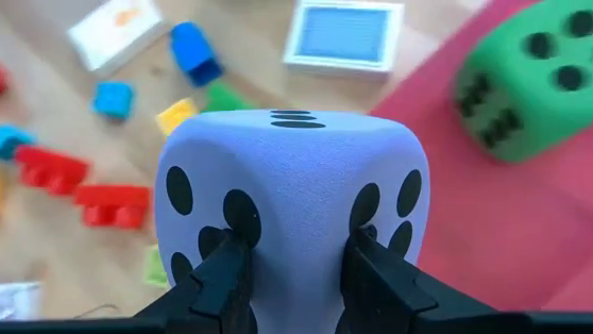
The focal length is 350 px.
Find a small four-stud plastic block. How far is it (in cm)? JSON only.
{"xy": [191, 48], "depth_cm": 32.1}
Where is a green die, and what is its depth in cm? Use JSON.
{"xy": [531, 81], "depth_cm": 19.7}
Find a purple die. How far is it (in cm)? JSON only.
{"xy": [286, 176], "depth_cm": 8.3}
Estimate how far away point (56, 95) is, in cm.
38.7
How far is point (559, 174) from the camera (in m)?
0.256
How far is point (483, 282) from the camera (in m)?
0.255
